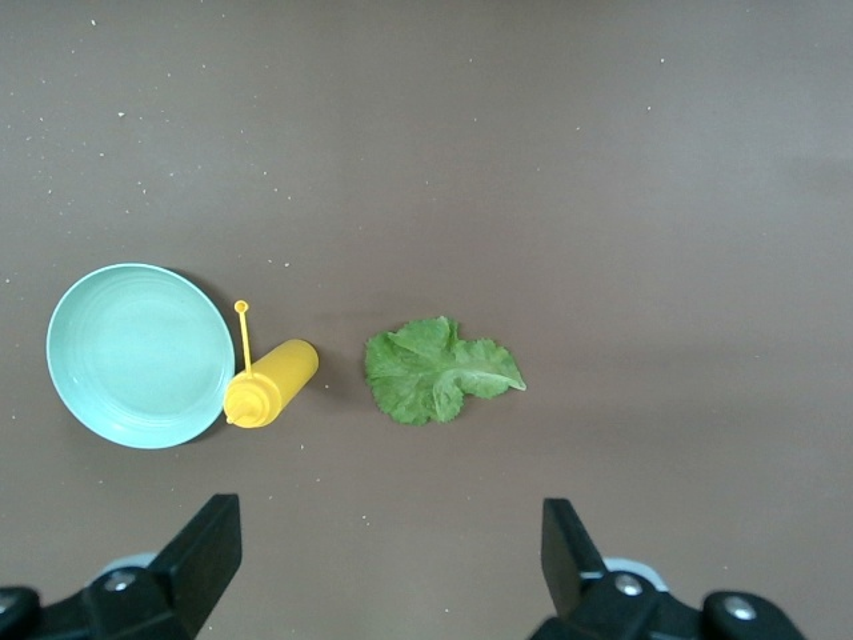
Q1. To keep away from the yellow squeeze bottle, should the gripper head left or head right?
A1. right

Q2. If the yellow squeeze bottle stays put, which way does the green lettuce leaf go to reach it, right or left?
A2. left

